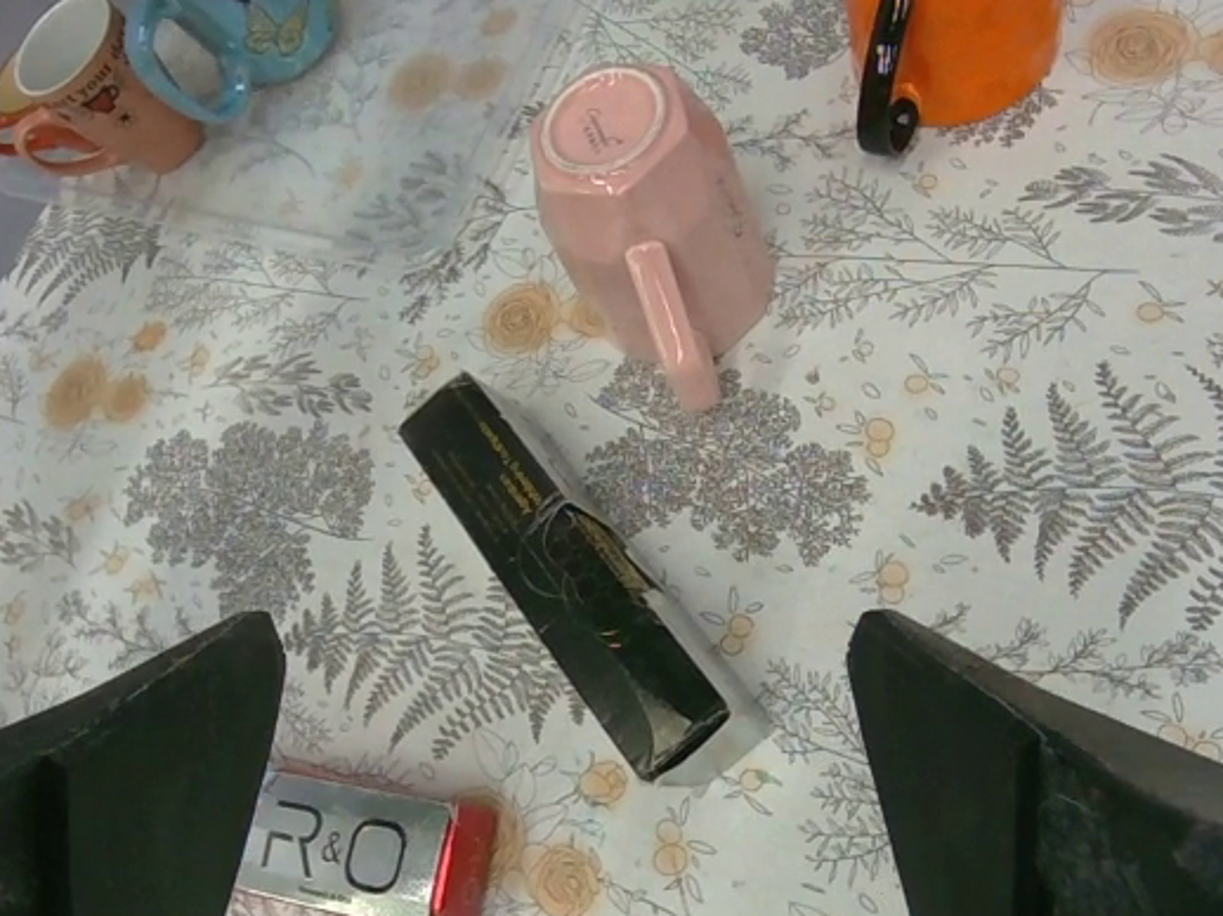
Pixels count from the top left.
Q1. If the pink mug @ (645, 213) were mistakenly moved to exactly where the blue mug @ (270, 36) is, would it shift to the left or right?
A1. Left.

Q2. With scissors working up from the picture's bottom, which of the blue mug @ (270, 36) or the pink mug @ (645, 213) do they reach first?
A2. The pink mug.

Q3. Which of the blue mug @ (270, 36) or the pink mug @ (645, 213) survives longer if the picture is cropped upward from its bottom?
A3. The blue mug.

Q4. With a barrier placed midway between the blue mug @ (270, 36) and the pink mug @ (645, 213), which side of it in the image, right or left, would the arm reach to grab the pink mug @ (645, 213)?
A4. Right.

